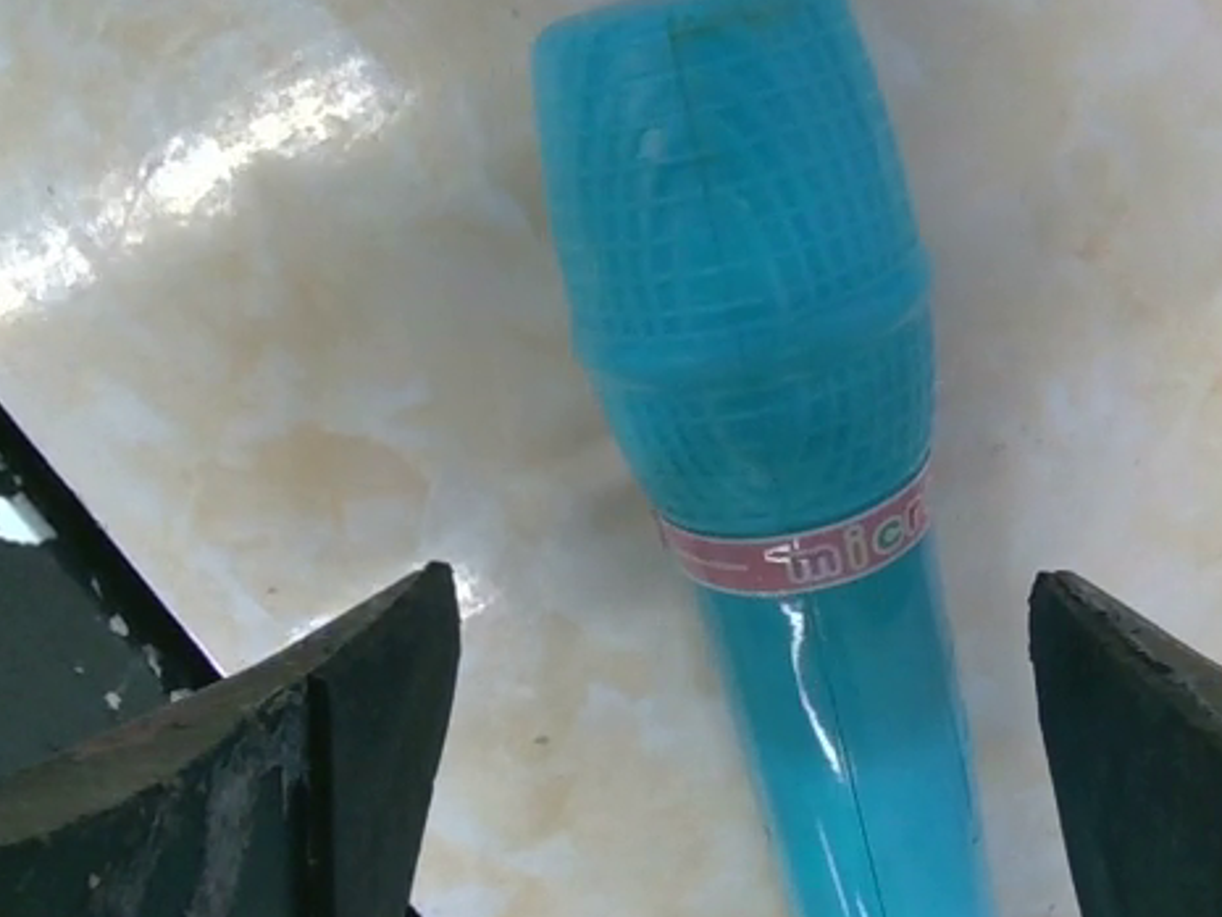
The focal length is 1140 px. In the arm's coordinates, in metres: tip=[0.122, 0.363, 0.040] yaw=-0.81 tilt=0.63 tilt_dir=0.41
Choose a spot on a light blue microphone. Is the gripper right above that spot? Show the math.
Light blue microphone: at (729, 208)
Spot straight below the gripper: (743, 590)
Offset right in the picture ~ -0.005 m
Offset up in the picture ~ 0.050 m
Picture right, in the arm's axes = (cos(yaw), sin(yaw)) = (cos(-0.81), sin(-0.81)) = (0.689, -0.724)
Picture up, in the arm's axes = (-sin(yaw), cos(yaw)) = (0.724, 0.689)
Move = offset right * picture right + offset up * picture up = -0.005 * (0.689, -0.724) + 0.050 * (0.724, 0.689) = (0.033, 0.038) m
Target = tip + move = (0.122, 0.363) + (0.033, 0.038) = (0.155, 0.401) m
Distance to move = sqrt(0.033**2 + 0.038**2) = 0.050 m
Lined up (within 0.02 m)? 0.050 >= 0.02, so no
